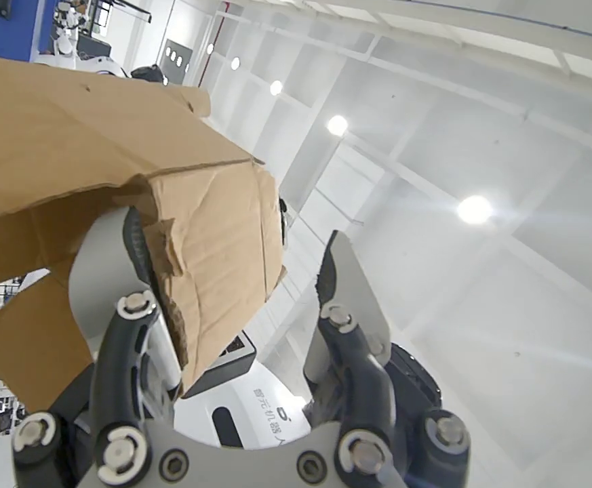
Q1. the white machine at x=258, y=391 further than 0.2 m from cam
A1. Yep.

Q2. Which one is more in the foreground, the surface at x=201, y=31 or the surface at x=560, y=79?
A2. The surface at x=560, y=79.

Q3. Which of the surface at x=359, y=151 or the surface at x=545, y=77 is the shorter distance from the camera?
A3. The surface at x=545, y=77.

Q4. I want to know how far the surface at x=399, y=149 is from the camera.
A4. 5.91 m.

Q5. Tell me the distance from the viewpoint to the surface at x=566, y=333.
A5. 4.27 m.

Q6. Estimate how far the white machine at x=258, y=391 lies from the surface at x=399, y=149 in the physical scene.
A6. 6.05 m.

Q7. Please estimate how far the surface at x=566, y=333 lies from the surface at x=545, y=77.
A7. 3.16 m.

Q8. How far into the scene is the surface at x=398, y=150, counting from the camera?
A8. 5.92 m.

